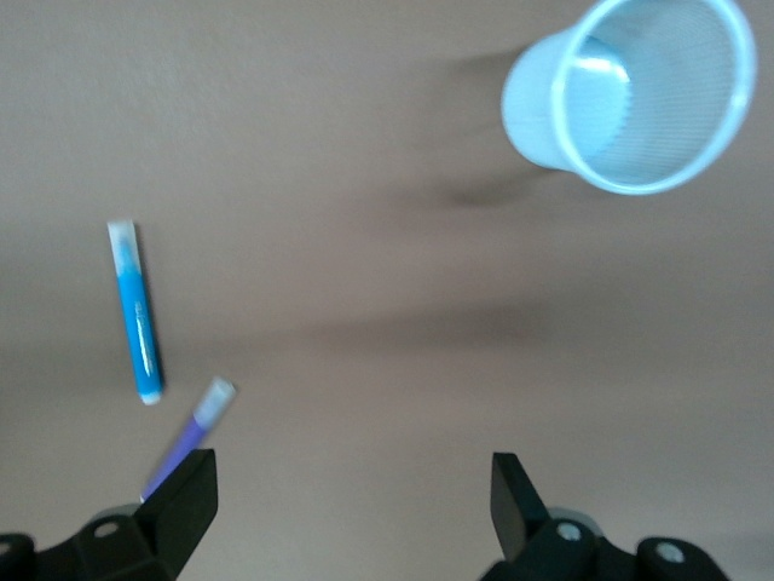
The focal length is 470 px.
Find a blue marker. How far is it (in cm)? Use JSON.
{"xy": [122, 230], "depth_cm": 31.1}
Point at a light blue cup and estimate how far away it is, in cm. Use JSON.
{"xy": [630, 99], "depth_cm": 29.3}
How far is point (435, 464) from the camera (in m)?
0.385
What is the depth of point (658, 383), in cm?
36.8
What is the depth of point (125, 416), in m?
0.361
